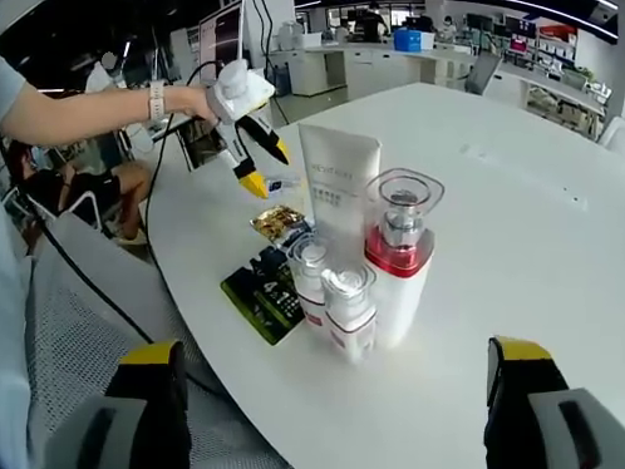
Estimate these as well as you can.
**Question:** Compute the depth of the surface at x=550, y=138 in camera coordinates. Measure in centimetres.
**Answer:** 50 centimetres

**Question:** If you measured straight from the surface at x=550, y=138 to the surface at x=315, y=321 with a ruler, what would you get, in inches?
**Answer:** 33 inches

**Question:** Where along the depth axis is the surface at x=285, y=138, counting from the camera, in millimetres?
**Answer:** 611 millimetres

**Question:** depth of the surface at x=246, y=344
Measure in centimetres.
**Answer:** 25 centimetres

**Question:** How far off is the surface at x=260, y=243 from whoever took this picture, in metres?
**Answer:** 0.36 metres

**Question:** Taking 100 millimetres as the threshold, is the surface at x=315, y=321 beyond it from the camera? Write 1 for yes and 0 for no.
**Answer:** 1

